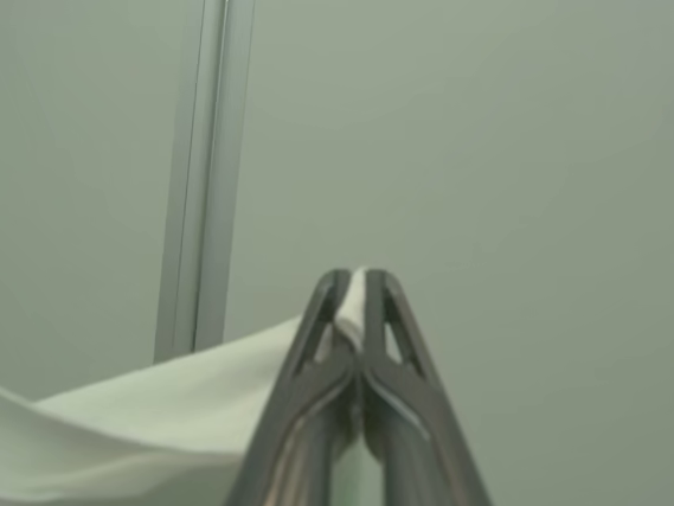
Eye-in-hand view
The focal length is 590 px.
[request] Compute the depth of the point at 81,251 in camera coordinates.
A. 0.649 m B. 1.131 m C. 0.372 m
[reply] A. 0.649 m
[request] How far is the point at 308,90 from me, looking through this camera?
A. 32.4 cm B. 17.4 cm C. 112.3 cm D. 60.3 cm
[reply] D. 60.3 cm
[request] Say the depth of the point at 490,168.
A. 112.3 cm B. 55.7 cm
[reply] B. 55.7 cm
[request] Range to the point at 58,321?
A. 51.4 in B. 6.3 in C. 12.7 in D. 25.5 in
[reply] D. 25.5 in
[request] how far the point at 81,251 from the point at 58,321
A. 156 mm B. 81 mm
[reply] B. 81 mm
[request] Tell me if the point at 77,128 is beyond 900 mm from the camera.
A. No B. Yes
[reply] A. No
